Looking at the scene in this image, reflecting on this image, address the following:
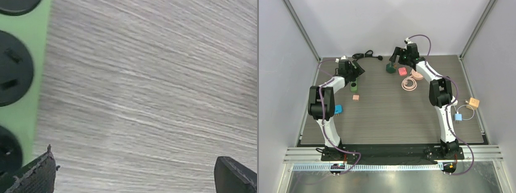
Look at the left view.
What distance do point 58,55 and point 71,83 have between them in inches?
0.76

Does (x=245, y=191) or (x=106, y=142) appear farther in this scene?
(x=106, y=142)

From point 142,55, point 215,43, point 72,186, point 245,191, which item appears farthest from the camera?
point 215,43

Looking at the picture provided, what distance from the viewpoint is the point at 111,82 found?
8.99 inches

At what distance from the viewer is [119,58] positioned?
0.760ft

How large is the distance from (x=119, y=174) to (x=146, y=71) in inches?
3.03

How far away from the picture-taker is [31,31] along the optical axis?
0.565 feet

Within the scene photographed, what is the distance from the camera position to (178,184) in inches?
10.16

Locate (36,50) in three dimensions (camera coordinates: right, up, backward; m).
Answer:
(-0.047, 0.023, -0.174)

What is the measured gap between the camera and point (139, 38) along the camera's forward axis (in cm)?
24.1

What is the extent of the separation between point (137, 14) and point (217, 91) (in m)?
0.098

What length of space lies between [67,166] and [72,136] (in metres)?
0.020

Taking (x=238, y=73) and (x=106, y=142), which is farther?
(x=238, y=73)

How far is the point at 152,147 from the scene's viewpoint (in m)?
0.245

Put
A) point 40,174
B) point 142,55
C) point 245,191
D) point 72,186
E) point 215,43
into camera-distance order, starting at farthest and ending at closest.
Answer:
point 215,43, point 142,55, point 72,186, point 40,174, point 245,191

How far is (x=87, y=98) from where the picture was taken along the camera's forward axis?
0.219m

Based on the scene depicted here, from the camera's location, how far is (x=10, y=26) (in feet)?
0.547

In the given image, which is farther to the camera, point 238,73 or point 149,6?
point 238,73

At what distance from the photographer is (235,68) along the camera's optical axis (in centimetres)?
29.3

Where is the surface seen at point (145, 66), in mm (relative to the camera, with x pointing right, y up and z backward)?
(13, 21, -243)

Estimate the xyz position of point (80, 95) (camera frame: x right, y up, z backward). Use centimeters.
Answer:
(-3.1, 0.0, -21.6)
